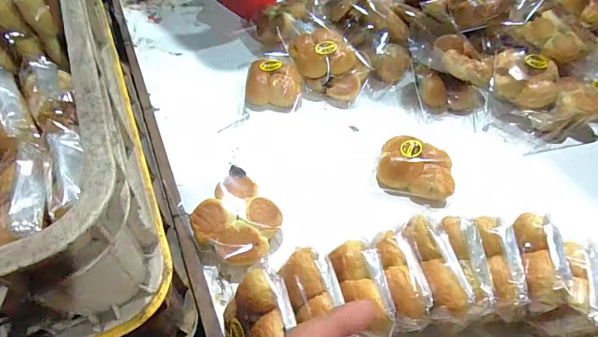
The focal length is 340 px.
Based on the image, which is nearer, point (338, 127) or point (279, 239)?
point (279, 239)

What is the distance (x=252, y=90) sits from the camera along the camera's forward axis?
622 mm

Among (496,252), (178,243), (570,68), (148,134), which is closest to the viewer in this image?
(496,252)

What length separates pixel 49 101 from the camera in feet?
0.863

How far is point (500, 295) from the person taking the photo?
0.346 metres

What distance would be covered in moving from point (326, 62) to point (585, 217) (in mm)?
475

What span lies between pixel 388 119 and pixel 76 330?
0.526 meters

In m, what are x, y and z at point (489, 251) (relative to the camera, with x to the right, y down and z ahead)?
(0.207, 0.090, 0.370)

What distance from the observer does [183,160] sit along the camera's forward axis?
0.539 metres

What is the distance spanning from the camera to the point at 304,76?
24.04 inches

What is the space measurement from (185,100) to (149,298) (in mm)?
434

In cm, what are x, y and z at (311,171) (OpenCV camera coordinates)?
(2.1, 0.4, 55.0)

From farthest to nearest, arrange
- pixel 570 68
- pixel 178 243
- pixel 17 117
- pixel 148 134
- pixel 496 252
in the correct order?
pixel 570 68, pixel 148 134, pixel 178 243, pixel 496 252, pixel 17 117

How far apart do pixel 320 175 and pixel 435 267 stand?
24.7 cm

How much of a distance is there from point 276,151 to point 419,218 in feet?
0.889

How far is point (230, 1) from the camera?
873 millimetres

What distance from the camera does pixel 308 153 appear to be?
1.872ft

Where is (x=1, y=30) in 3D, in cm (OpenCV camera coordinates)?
(-34.2, -15.8, 39.2)

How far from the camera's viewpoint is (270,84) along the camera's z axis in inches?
24.14

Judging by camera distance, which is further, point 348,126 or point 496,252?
point 348,126

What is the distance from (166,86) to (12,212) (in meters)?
0.492

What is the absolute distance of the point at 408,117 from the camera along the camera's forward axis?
619 mm

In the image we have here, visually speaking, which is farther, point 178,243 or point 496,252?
point 178,243
